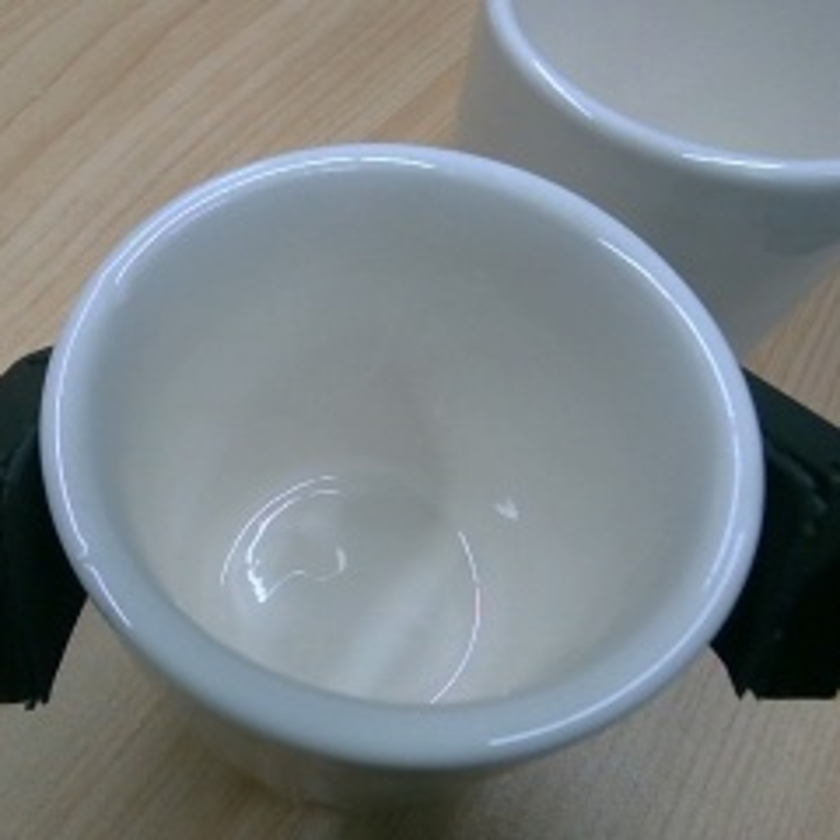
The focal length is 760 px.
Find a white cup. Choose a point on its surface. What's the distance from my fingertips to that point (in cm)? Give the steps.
Where the fingertips would meet: pixel (352, 387), depth ≈ 10.8 cm
White cup: pixel (320, 516), depth ≈ 11.8 cm
Ahead = object depth − fingertip depth = 11.8 − 10.8 = 1.0 cm
Right of the fingertips ≈ -0.5 cm
Down from the fingertips ≈ 1.9 cm
Total distance = √(ahead² + right² + down²) = √(1.0² + (-0.5)² + 1.9²) = 2.2 cm
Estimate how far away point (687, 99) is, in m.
0.128
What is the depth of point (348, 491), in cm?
11.8
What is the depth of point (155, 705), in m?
0.119
